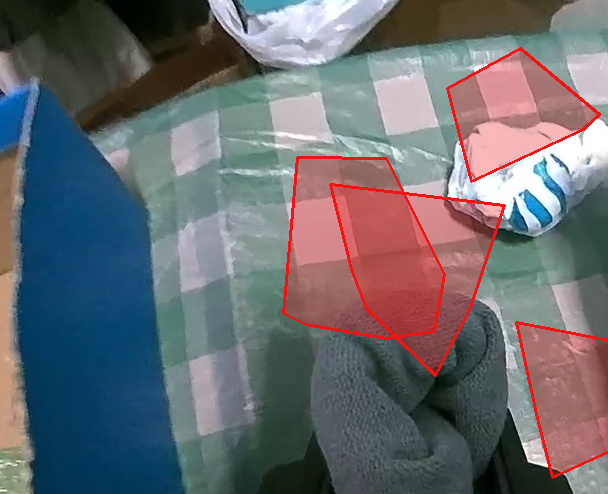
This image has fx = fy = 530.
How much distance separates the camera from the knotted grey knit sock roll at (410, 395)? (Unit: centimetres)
8.8
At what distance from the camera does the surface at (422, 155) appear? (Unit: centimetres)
27.4
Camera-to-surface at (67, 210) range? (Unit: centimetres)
19.1
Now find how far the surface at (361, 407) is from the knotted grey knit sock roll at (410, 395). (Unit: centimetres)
1.1
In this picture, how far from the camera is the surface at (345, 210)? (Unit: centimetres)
26.3
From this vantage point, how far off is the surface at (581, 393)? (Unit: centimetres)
21.2
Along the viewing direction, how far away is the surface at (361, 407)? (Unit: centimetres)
8.1
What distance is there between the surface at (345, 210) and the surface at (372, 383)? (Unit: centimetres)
18.4
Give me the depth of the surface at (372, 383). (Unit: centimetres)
8.3
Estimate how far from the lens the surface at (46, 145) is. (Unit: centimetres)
18.6
